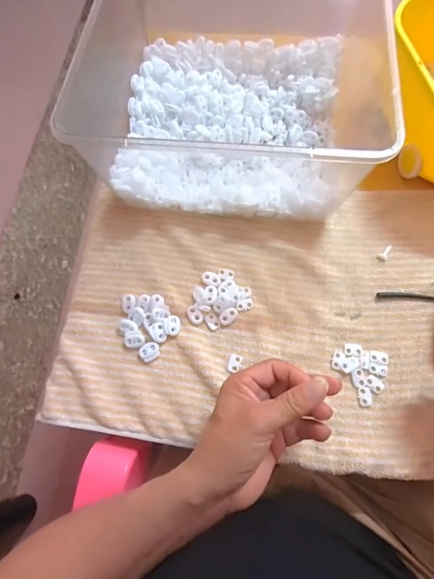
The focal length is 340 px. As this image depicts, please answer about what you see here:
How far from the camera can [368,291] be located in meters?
0.387

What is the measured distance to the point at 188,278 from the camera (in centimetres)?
40.1

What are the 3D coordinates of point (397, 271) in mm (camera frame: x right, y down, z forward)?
(206, -20, 394)

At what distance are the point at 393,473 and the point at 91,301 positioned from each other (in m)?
0.357

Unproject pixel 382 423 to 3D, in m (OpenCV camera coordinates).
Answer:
(0.164, 0.133, 0.339)

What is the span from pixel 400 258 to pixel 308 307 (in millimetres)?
125

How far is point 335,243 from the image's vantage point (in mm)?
409

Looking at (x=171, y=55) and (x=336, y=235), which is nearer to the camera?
(x=336, y=235)

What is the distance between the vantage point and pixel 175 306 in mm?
386

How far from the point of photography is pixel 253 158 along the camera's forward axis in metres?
0.448

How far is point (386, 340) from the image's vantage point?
36.7 cm

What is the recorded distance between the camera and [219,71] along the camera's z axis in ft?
1.531

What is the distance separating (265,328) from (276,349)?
0.025 meters

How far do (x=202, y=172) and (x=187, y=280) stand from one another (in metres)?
0.145

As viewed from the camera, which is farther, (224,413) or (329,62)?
(329,62)

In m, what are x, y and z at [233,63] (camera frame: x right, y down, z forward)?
(0.023, -0.315, 0.483)

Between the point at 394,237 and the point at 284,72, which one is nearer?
the point at 394,237

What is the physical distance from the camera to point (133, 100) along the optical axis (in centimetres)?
43.8

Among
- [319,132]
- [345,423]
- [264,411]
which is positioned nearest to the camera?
[264,411]

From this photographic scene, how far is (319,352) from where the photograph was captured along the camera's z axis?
364 mm

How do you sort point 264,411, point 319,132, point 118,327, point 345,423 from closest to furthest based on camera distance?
point 264,411 → point 345,423 → point 118,327 → point 319,132

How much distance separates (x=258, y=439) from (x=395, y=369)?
0.191 m

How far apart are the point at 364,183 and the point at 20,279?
923 mm
